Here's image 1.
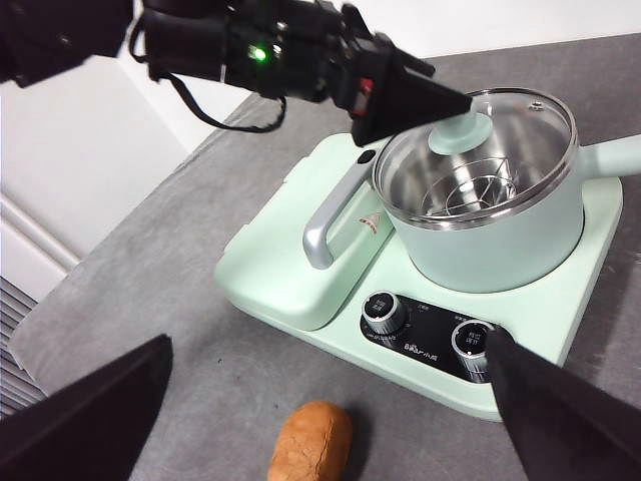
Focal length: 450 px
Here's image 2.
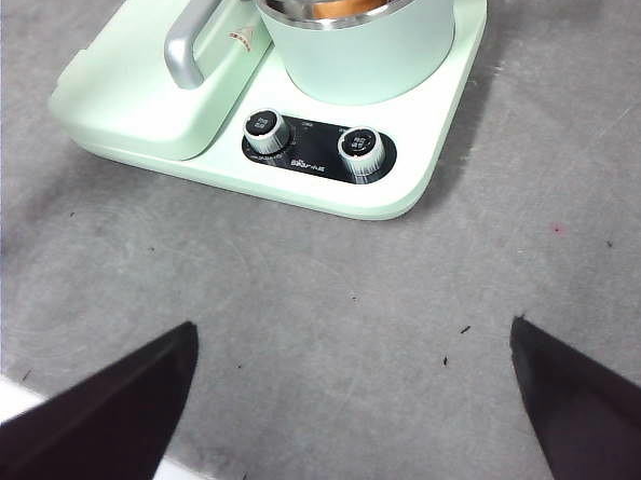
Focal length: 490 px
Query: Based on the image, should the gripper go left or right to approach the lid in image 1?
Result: right
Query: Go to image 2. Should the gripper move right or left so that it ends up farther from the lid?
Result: right
